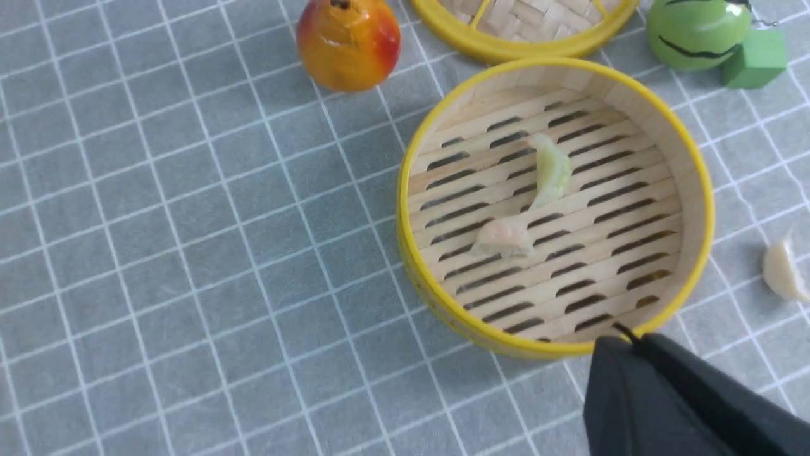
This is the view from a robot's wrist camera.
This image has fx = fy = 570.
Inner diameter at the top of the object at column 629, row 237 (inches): 8.2
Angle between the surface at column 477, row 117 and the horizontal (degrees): 8
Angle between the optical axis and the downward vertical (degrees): 13
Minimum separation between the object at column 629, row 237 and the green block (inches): 3.9
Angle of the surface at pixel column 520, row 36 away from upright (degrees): 81
